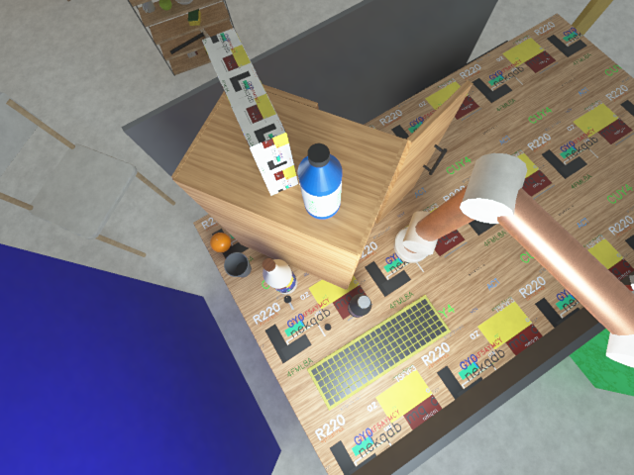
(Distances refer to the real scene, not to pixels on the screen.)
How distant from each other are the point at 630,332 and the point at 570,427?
160.0 cm

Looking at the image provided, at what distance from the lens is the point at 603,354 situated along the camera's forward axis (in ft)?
4.89

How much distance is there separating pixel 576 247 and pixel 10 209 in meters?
2.99

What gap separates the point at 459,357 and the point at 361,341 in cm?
29.8

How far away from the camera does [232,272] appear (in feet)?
3.33

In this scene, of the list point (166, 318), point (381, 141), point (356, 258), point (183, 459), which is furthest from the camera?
point (166, 318)

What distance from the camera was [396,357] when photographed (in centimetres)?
94.5

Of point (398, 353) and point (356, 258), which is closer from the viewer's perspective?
point (356, 258)

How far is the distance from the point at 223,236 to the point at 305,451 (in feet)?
4.31

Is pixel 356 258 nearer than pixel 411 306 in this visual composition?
Yes

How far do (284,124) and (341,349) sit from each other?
670 mm

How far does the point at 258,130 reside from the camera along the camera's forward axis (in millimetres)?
446

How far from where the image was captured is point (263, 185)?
0.60 m

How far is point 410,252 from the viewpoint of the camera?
101.4 centimetres

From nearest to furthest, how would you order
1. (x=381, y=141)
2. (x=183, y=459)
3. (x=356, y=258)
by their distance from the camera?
(x=356, y=258)
(x=381, y=141)
(x=183, y=459)

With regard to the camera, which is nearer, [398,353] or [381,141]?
[381,141]

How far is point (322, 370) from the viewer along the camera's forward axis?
0.95m

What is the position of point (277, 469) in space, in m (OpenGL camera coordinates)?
(-0.203, -1.207, -1.643)

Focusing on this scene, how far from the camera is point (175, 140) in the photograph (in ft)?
3.71

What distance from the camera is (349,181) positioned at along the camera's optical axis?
59.5 cm

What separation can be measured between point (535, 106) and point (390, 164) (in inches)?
37.86

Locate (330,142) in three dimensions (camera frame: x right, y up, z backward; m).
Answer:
(0.026, 0.186, -0.620)

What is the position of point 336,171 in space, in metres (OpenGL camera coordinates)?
(0.028, 0.095, -0.456)
